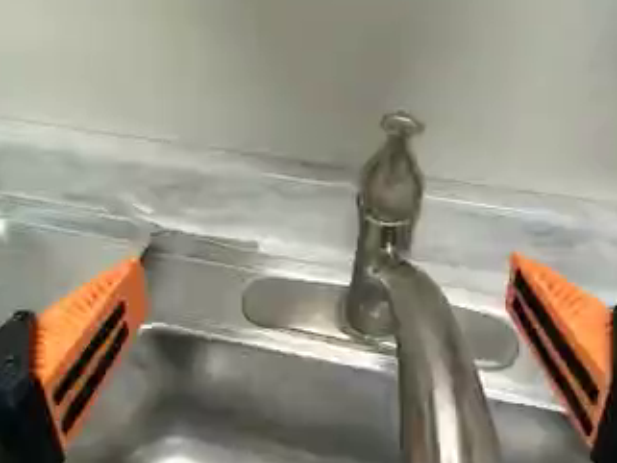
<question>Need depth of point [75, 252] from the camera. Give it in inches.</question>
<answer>20.5 in</answer>
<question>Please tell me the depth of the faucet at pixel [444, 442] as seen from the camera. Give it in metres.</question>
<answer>0.196 m</answer>
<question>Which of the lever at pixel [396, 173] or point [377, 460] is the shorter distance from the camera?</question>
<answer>the lever at pixel [396, 173]</answer>
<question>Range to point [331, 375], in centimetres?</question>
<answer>45.0 cm</answer>
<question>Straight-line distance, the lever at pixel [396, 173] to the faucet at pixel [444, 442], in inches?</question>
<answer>6.5 in</answer>
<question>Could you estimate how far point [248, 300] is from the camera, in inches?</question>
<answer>18.6 in</answer>
